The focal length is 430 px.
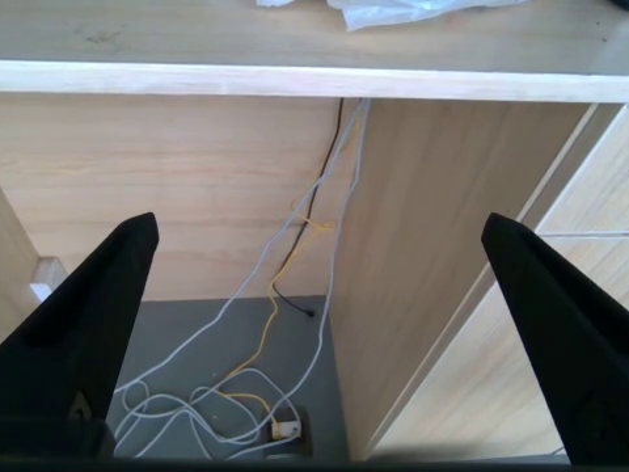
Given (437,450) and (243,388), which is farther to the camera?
(243,388)

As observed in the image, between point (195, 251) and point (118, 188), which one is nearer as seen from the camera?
point (118, 188)

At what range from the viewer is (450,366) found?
0.579 m

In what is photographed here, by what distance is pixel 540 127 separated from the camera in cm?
36.9

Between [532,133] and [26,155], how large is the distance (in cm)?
85.6

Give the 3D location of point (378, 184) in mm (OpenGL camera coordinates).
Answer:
(106, 87, -763)

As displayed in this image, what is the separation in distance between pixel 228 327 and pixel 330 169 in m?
0.524

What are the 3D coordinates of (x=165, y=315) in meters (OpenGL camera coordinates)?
(-0.405, -0.216, -1.146)

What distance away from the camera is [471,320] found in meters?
0.500

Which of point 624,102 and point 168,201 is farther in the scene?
point 168,201

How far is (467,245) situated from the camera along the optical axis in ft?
1.584

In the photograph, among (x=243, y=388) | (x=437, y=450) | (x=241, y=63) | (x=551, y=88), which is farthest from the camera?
(x=243, y=388)

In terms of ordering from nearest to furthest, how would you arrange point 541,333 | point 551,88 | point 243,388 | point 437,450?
point 541,333
point 551,88
point 437,450
point 243,388

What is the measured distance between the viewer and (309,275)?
115.1 cm

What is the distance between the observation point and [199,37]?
0.890 feet

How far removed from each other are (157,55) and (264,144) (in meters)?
0.602

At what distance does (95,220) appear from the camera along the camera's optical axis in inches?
37.43

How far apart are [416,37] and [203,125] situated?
588 mm

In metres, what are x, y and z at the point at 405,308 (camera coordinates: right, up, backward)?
(0.133, -0.110, -0.658)

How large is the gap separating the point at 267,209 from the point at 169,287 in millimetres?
390

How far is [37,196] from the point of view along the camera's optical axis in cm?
88.0

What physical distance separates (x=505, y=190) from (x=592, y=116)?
0.329 feet

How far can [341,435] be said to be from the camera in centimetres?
102.5
